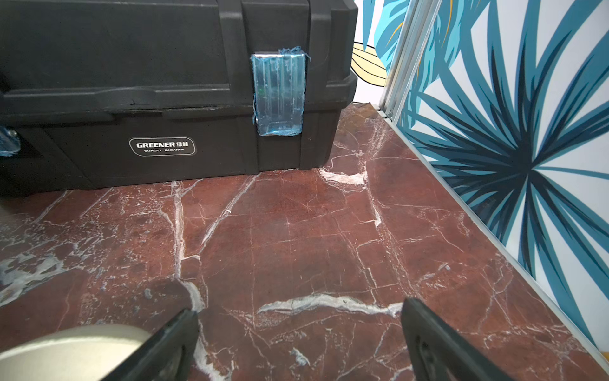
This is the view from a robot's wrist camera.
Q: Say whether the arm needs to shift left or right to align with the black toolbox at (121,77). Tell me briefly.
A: Left, I think.
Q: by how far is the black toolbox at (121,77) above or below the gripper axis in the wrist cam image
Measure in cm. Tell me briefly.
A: Estimate: 8.5 centimetres up.
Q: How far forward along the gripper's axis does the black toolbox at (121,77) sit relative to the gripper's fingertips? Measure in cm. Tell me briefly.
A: The black toolbox at (121,77): 12.8 centimetres.
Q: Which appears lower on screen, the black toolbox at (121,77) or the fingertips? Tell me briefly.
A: The fingertips are lower in the image.
